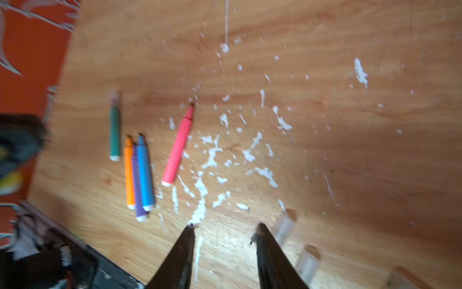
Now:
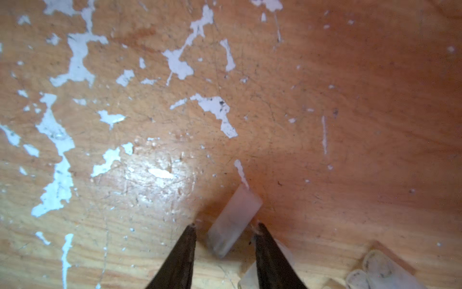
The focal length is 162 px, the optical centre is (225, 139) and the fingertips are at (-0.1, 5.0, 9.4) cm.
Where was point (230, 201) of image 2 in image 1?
[278, 223]
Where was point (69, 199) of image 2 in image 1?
[203, 218]
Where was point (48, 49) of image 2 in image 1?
[202, 155]
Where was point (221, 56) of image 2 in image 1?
[266, 150]
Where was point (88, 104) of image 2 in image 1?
[214, 174]
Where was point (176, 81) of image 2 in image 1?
[248, 162]
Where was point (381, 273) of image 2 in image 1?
out of view
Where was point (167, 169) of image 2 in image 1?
[245, 204]
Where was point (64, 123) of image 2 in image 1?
[204, 183]
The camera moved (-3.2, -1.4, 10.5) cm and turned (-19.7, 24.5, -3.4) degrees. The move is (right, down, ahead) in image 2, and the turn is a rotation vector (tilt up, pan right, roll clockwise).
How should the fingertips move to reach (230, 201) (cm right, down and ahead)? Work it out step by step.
Same point in image 1: (278, 223)
Lens distortion: small
With the camera's turn undone = (278, 223) rotated by (19.7, -24.5, 3.4) degrees = (202, 159)
Shift in y = 159 - 201 = -42 px
Pixels from centre = 159 - 139 = 20 px
Depth = (focal length * move down - pixels from centre * move ahead) / shift = (162 * (-1.4) - 20 * 10.5) / (-42) = (-226.8 - 210) / (-42) = -436.8 / (-42) = 10.4 cm
Right of the camera ≈ 0.3 cm
Down from the camera ≈ 3.7 cm
Offset = (right, down, depth) - fingertips = (0.3, 3.7, 10.4) - (-0.1, 5.0, 9.4) = (0.4, -1.3, 1.0) cm
If I closed now, would that point be between the fingertips? maybe
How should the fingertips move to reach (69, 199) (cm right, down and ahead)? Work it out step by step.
Same point in image 1: (203, 218)
Lens distortion: small
With the camera's turn undone = (203, 218) rotated by (19.7, -24.5, 3.4) degrees = (126, 160)
Shift in x = 126 - 69 = 57 px
Pixels from centre = 126 - 225 = -99 px
Depth = (focal length * move right - pixels from centre * move ahead) / shift = (162 * (-3.2) - (-99) * 10.5) / 57 = (-518.4 - (-1039.5)) / 57 = 521.1 / 57 = 9.1 cm
Right of the camera ≈ -8.8 cm
Down from the camera ≈ 3.2 cm
Offset = (right, down, depth) - fingertips = (-8.8, 3.2, 9.1) - (-0.1, 5.0, 9.4) = (-8.7, -1.8, -0.3) cm
If I closed now, would that point be between the fingertips? no
